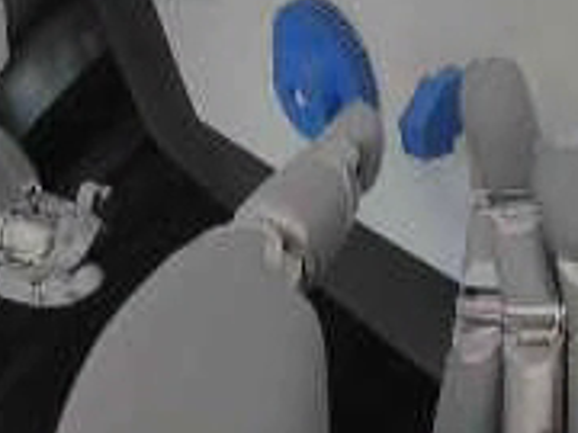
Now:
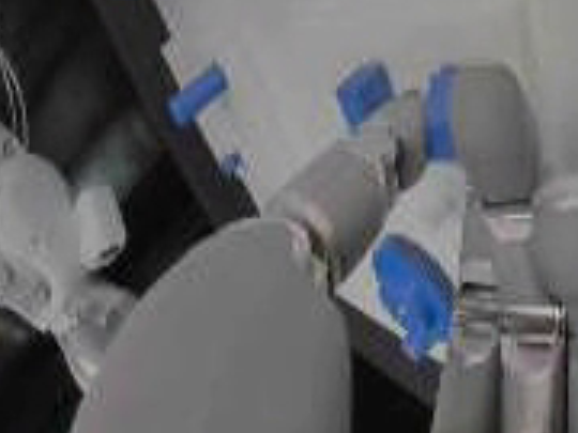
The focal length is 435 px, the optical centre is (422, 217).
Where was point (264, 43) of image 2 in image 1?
out of view
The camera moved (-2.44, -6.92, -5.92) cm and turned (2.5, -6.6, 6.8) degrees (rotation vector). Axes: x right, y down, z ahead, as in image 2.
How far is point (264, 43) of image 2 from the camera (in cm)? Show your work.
Same point in image 1: out of view, so can't triangulate
Depth ≈ 22.1 cm
